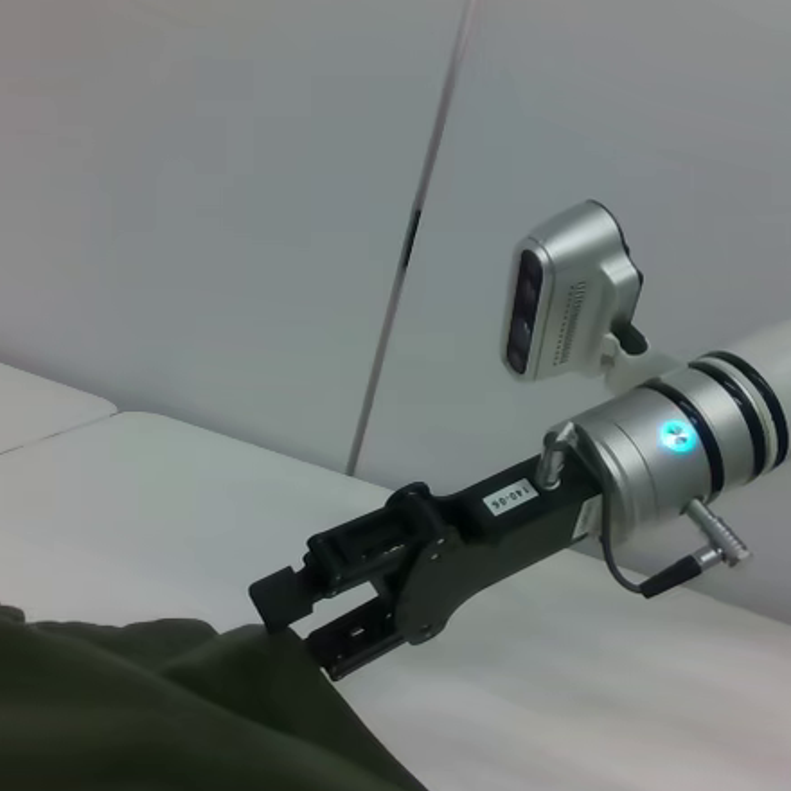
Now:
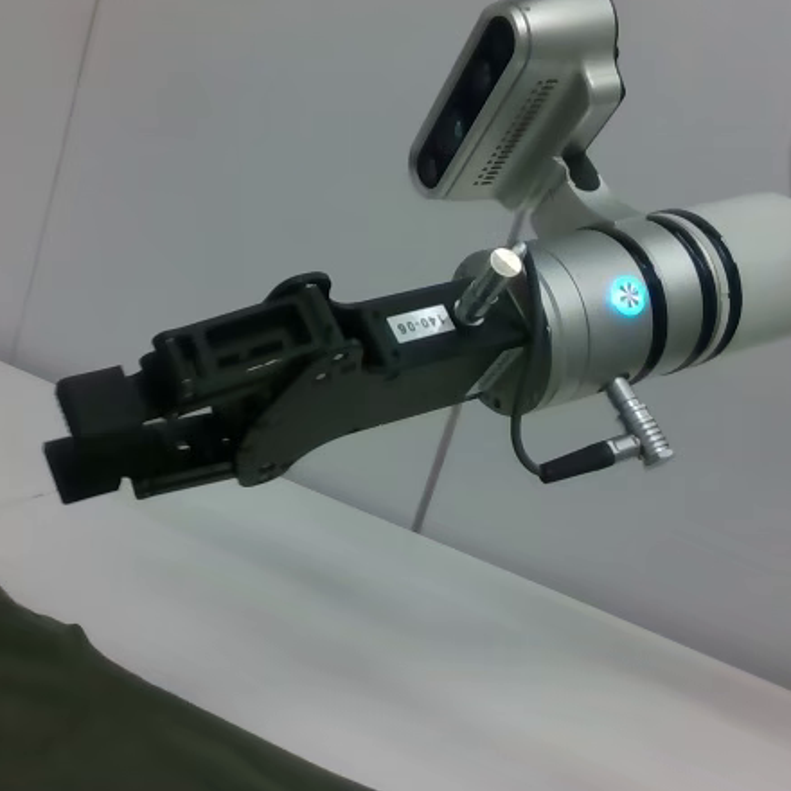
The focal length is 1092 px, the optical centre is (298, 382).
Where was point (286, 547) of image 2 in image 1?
[219, 502]
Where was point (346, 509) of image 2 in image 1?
[279, 459]
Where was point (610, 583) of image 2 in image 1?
hidden
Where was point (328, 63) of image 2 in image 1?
[227, 4]
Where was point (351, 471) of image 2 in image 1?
[282, 421]
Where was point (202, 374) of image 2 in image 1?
moved
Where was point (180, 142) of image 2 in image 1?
[81, 95]
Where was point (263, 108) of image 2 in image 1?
[164, 54]
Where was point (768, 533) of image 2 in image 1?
hidden
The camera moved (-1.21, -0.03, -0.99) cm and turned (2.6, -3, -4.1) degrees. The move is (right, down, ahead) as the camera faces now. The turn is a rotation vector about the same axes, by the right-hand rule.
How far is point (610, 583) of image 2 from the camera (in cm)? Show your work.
Same point in image 1: hidden, so can't triangulate
Estimated depth: about 77.2 cm
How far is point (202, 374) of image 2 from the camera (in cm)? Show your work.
Same point in image 1: it moved, so can't triangulate
Estimated depth: about 35.4 cm
